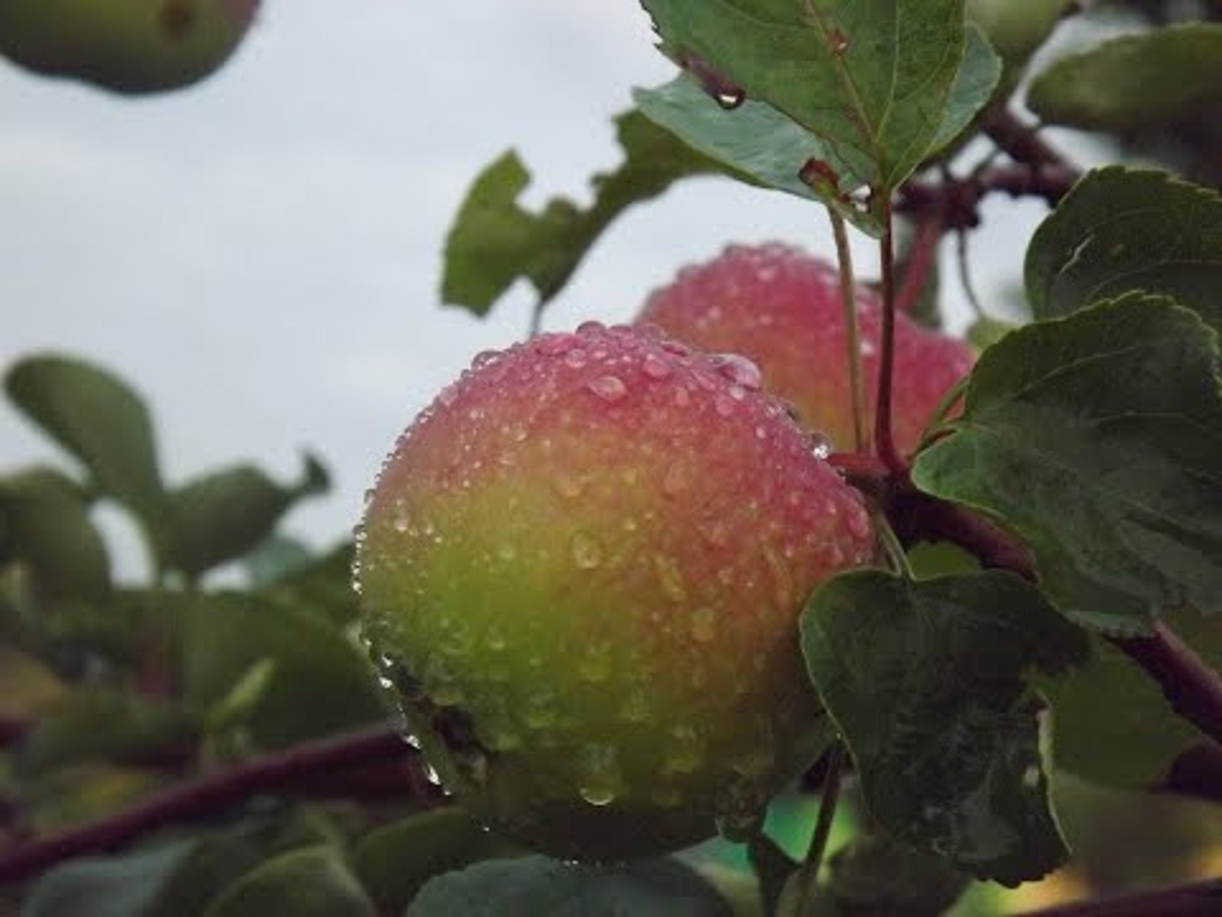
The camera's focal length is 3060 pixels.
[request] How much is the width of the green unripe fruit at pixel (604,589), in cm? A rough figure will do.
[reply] 6 centimeters
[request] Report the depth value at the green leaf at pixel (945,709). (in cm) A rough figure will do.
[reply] 36 centimeters
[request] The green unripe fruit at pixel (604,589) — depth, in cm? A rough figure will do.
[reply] 35 centimeters
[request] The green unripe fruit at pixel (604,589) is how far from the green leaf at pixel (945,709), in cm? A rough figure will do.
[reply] 4 centimeters
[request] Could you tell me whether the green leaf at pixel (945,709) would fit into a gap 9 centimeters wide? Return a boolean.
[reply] True
